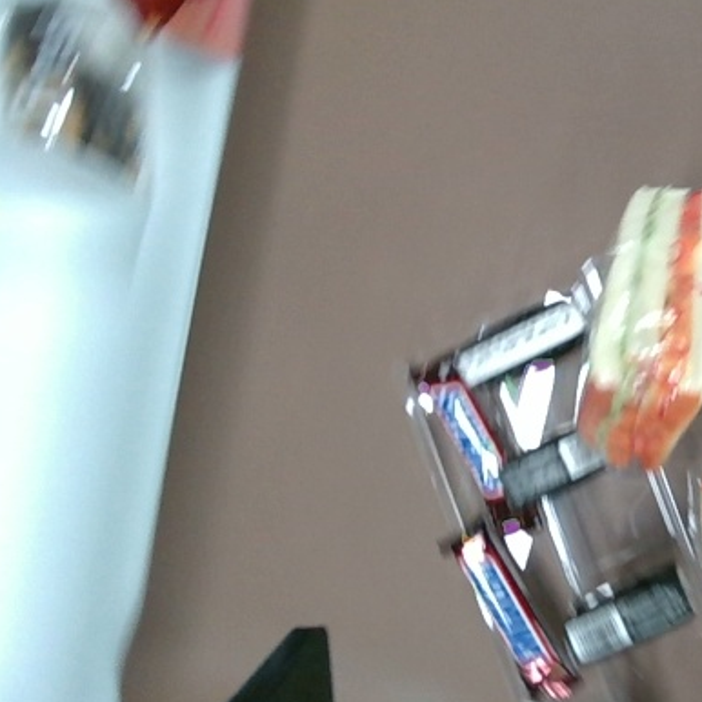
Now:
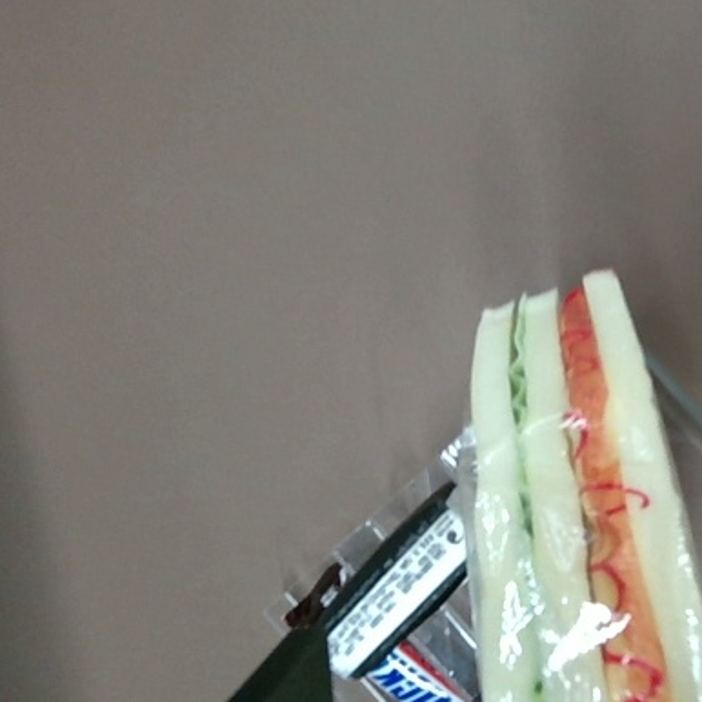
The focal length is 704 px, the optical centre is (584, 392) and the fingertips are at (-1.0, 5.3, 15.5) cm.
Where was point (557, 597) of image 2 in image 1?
[645, 305]
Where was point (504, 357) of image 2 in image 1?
[645, 210]
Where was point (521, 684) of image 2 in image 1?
[618, 336]
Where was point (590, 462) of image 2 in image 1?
[680, 267]
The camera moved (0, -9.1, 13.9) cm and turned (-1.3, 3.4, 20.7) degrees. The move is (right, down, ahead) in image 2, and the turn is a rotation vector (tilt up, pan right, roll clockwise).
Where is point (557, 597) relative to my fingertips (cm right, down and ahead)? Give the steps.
Match in image 1: (645, 305)
Lens distortion: small
With the camera's turn undone = (645, 305) rotated by (1.3, -3.4, -20.7) degrees = (567, 281)
Disparity in y = 281 − 597 = -316 px
Pixels from centre = 281 − 392 = -111 px
Depth = (focal length × move down − pixels from centre × move ahead) / disparity = (704 × (-9.1) − (-111) × 13.9) / (-316) = (-6406.4 − (-1542.9)) / (-316) = -4863.5 / (-316) = 15.4 cm
Right of the camera = (x − centre x) × depth / focal length = (557 − 584) × 15.4 / 704 = -0.6 cm
Down from the camera = (y − centre y) × depth / focal length = (597 − 392) × 15.4 / 704 = 4.5 cm
Offset = (right, down, depth) − fingertips = (-0.6, 4.5, 15.4) − (-1.0, 5.3, 15.5) = (0.4, -0.8, -0.1) cm
Between the fingers? yes
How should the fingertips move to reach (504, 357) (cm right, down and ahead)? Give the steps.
Match in image 1: (645, 210)
Lens distortion: small
With the camera's turn undone = (645, 210) rotated by (1.3, -3.4, -20.7) degrees = (533, 191)
Disparity in y = 191 − 357 = -166 px
Pixels from centre = 191 − 392 = -201 px
Depth = (focal length × move down − pixels from centre × move ahead) / disparity = (704 × (-9.1) − (-201) × 13.9) / (-166) = (-6406.4 − (-2793.9)) / (-166) = -3612.5 / (-166) = 21.8 cm
Right of the camera = (x − centre x) × depth / focal length = (504 − 584) × 21.8 / 704 = -2.5 cm
Down from the camera = (y − centre y) × depth / focal length = (357 − 392) × 21.8 / 704 = -1.1 cm
Offset = (right, down, depth) − fingertips = (-2.5, -1.1, 21.8) − (-1.0, 5.3, 15.5) = (-1.5, -6.4, 6.3) cm
Between the fingers? no
